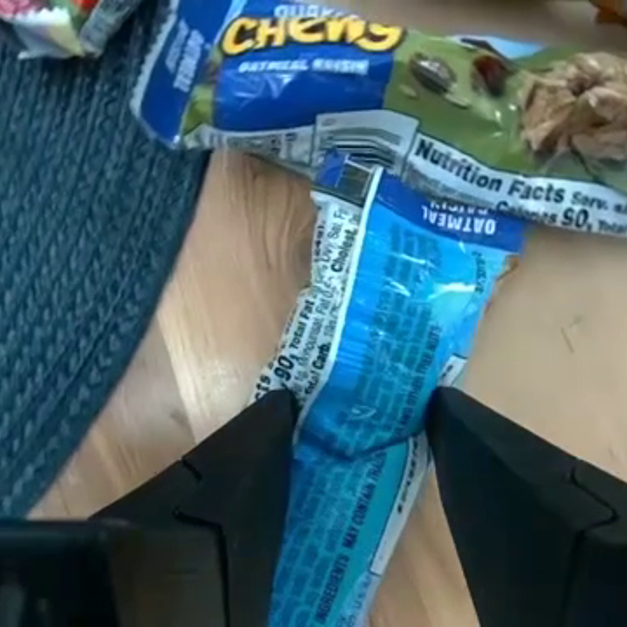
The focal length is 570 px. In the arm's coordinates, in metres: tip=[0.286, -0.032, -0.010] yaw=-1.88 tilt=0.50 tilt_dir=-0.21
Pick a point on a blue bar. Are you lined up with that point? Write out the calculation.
Blue bar: pixel (384, 331)
Going straight down, the gripper lands at: (365, 417)
Error right in the image ≈ 0.003 m
Error up in the image ≈ 0.016 m
Image right, in the arm's axes = (cos(yaw), sin(yaw)) = (cos(-1.88), sin(-1.88)) = (-0.304, -0.953)
Image up, in the arm's axes = (-sin(yaw), cos(yaw)) = (0.953, -0.304)
Move = error right × image right + error up × image up = 0.003 × (-0.304, -0.953) + 0.016 × (0.953, -0.304) = (0.014, -0.008) m
Goal = tip + move = (0.286, -0.032) + (0.014, -0.008) = (0.300, -0.040) m
Distance to move = √(0.014² + (-0.008)²) = 0.016 m
Lined up (within 0.02 m)? 0.016 < 0.02, so yes
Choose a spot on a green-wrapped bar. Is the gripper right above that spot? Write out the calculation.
Green-wrapped bar: pixel (518, 105)
Going straight down, the gripper lands at: (365, 417)
Error right in the image ≈ 0.026 m
Error up in the image ≈ 0.052 m
Image right, in the arm's axes = (cos(yaw), sin(yaw)) = (cos(-1.88), sin(-1.88)) = (-0.304, -0.953)
Image up, in the arm's axes = (-sin(yaw), cos(yaw)) = (0.953, -0.304)
Move = error right × image right + error up × image up = 0.026 × (-0.304, -0.953) + 0.052 × (0.953, -0.304) = (0.042, -0.041) m
Goal = tip + move = (0.286, -0.032) + (0.042, -0.041) = (0.328, -0.073) m
Distance to move = √(0.042² + (-0.041)²) = 0.059 m
Lined up (within 0.02 m)? 0.059 ≥ 0.02, so no
